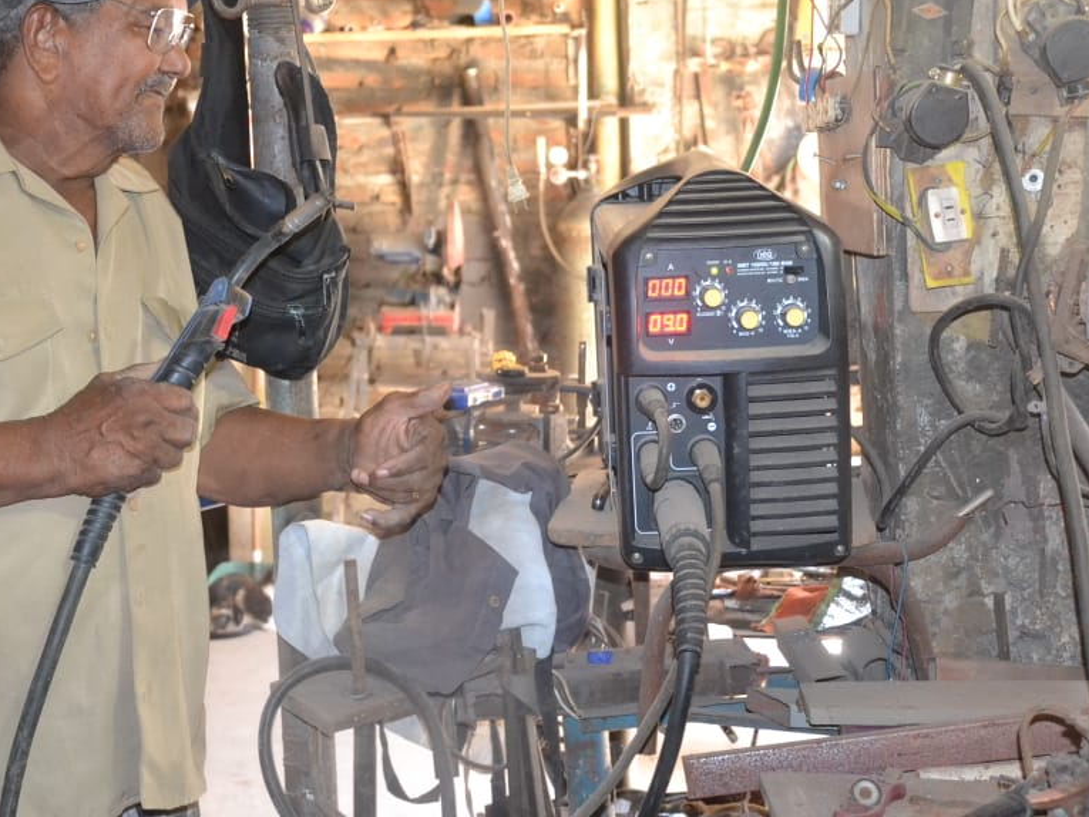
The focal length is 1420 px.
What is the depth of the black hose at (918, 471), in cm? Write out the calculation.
Edges: (876, 526), (1001, 412)
Physical span ~ 24.6 cm
Span in the image = sqrt((1001 - 876)**2 + (526 - 412)**2) = 169 px
Depth = focal length * physical span / span in the image = 1420 * 24.6 / 169 = 206.7 cm
